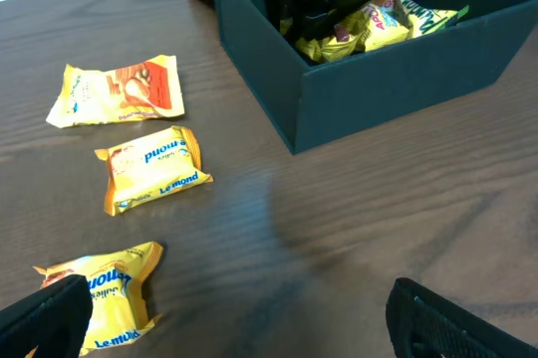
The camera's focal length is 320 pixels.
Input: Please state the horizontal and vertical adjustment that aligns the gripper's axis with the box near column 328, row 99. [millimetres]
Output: right by 64 mm / up by 23 mm
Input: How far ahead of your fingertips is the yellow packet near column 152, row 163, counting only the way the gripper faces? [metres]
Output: 0.149 m
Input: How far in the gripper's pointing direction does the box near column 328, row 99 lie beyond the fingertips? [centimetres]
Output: 15.5 cm
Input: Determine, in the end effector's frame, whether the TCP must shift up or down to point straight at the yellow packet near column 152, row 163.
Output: down
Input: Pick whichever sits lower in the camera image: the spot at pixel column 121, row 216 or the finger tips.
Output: the finger tips
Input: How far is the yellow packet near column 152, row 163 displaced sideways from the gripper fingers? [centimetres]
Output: left by 6.1 cm
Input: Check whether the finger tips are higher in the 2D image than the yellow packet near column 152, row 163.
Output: no
